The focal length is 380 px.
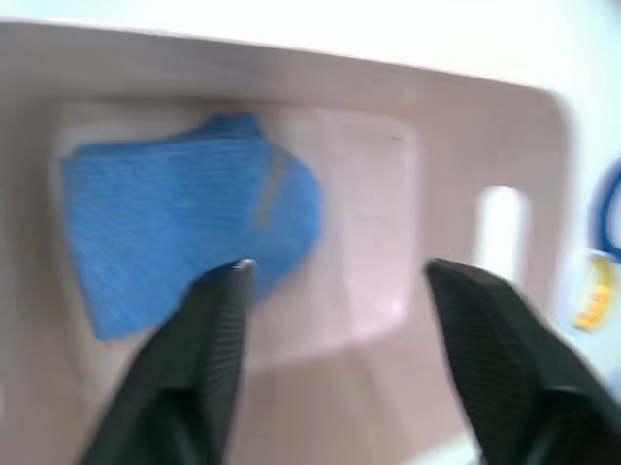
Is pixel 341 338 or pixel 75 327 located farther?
pixel 341 338

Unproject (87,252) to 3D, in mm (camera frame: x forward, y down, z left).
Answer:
(142, 8, 84)

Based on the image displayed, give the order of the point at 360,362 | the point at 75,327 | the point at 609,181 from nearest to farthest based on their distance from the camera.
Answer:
the point at 75,327, the point at 360,362, the point at 609,181

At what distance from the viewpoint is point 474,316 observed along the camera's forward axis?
75mm

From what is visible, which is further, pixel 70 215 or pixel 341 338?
pixel 341 338

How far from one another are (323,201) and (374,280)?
0.07 meters

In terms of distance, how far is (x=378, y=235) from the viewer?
24.0cm

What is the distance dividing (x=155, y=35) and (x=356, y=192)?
150 millimetres

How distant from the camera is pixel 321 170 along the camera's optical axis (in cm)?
21.2

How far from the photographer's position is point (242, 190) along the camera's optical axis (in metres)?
0.17

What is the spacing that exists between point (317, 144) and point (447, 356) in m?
0.14

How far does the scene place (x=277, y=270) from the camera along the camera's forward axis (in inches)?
7.64

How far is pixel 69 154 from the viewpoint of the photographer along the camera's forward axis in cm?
15.3

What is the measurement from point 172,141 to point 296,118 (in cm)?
7.0

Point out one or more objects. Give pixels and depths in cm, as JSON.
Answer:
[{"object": "blue socks", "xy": [185, 222], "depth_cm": 16.1}]

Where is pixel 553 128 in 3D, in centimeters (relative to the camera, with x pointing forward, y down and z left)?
(16.8, -4.6, -10.9)

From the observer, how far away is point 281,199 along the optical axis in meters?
0.19

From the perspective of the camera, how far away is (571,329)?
1.273 ft
